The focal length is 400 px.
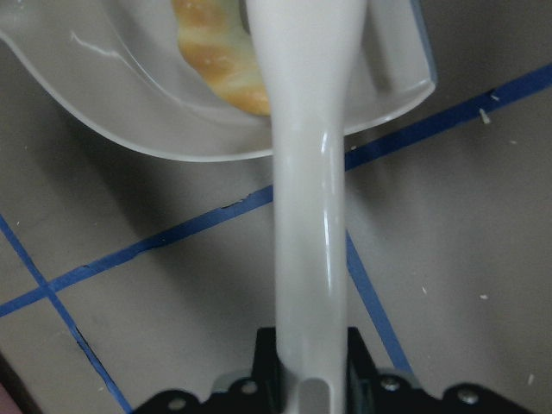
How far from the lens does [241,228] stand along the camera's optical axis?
9.93 inches

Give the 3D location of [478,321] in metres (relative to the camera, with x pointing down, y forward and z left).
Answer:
(0.067, 0.236, -0.119)

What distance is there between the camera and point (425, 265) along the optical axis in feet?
0.759

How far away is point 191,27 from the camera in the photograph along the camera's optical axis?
0.625ft

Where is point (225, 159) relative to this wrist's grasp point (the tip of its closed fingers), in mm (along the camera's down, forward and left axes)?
(-81, 28, 37)

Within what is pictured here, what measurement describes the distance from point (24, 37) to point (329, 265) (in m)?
0.192

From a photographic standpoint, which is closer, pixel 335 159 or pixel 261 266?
pixel 335 159

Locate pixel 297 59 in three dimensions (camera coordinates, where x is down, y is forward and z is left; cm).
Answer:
(-4.3, 11.5, -0.6)

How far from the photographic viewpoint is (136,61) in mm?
229

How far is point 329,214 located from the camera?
11.9 cm

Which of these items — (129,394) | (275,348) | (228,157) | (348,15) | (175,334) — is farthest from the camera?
(129,394)

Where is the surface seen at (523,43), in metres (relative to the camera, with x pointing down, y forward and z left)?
(-0.076, 0.182, -0.113)

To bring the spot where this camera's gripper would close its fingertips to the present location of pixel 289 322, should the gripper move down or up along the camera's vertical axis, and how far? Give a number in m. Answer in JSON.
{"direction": "up", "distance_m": 0.023}

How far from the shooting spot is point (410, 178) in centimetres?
21.6

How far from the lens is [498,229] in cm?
21.4

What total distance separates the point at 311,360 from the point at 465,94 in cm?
15.0

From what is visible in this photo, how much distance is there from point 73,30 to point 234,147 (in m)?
0.116

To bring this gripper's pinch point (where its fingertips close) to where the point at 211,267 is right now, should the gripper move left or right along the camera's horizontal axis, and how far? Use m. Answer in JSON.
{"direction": "left", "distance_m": 0.056}

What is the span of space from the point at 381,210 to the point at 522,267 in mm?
82

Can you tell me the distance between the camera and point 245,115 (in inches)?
8.71

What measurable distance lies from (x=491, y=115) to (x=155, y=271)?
228 millimetres

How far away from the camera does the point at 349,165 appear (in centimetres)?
22.2

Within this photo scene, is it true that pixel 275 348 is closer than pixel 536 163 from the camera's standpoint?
Yes

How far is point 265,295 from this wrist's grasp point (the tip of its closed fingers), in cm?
10.8

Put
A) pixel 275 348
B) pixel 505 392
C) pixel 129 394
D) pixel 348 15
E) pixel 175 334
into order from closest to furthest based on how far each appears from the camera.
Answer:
1. pixel 348 15
2. pixel 275 348
3. pixel 505 392
4. pixel 175 334
5. pixel 129 394

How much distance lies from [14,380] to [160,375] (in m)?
0.163

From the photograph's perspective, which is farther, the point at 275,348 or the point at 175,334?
the point at 175,334
